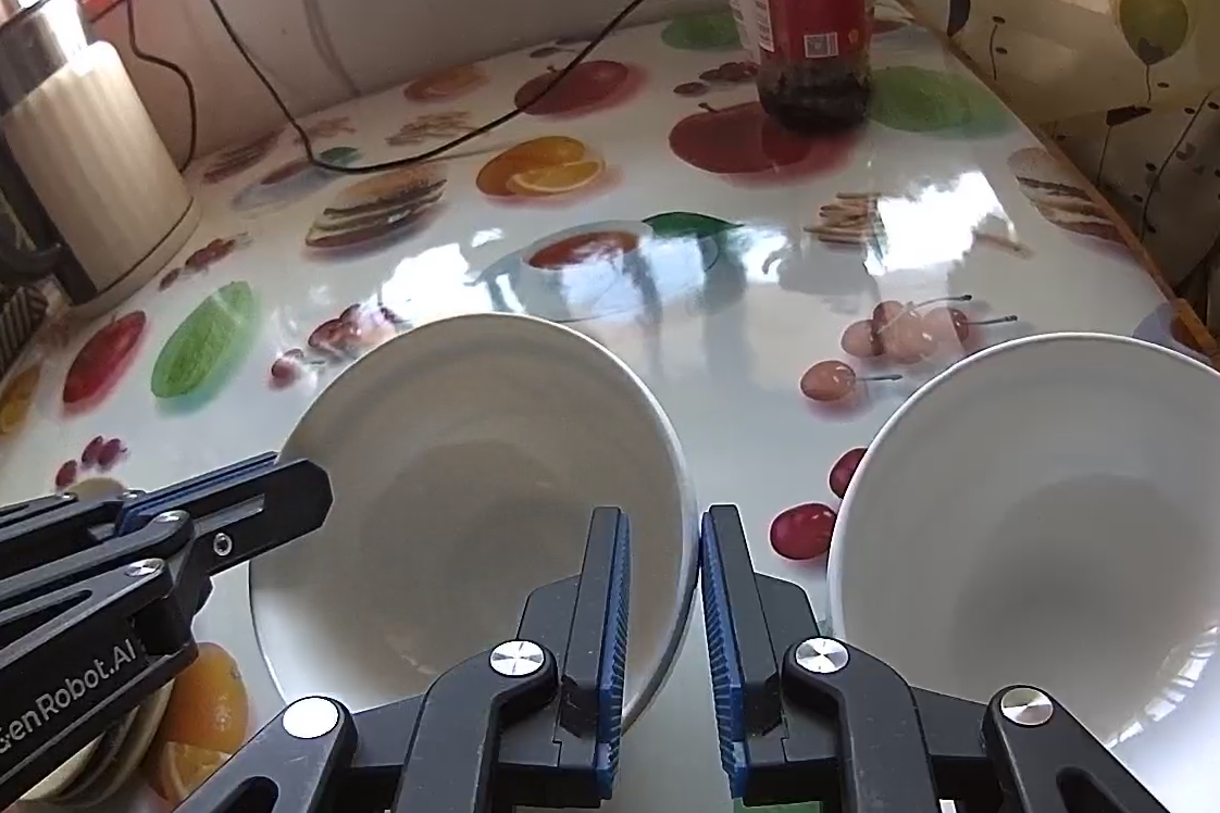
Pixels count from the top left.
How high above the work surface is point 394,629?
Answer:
It's 33 millimeters up.
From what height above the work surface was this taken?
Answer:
The camera is at 178 millimeters.
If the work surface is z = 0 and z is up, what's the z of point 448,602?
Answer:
Its height is 31 millimeters.
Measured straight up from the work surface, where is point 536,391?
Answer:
It's 61 millimeters up.
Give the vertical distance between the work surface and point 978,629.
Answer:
Its height is 24 millimeters.
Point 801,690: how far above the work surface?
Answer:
It's 95 millimeters up.
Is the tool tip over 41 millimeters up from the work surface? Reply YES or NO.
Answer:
YES
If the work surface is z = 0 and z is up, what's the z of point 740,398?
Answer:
Its height is 0 millimeters.
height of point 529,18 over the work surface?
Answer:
It's 24 millimeters up.
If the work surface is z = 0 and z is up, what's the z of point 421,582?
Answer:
It's 35 millimeters up.
